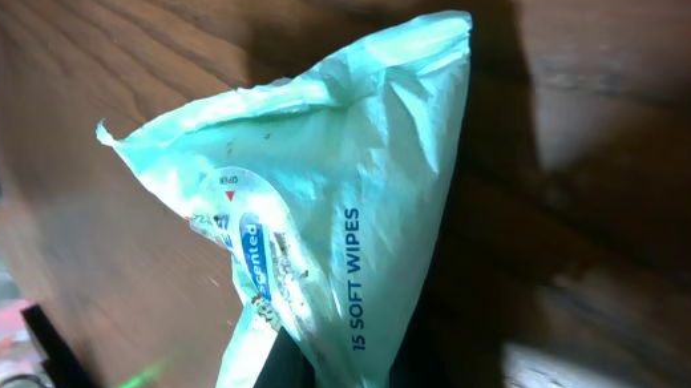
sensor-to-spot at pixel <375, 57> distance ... 8 cm
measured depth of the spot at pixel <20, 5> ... 22 cm
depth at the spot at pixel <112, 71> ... 17 cm
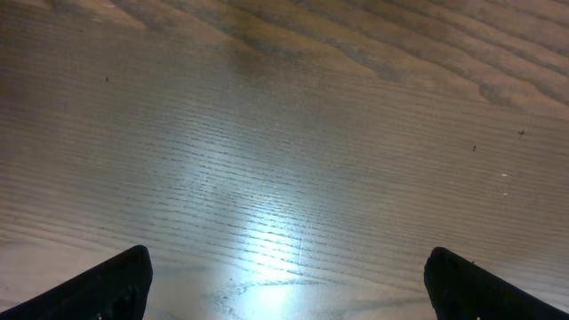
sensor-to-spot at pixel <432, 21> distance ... 20 cm
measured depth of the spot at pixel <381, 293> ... 27 cm
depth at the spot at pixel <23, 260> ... 24 cm
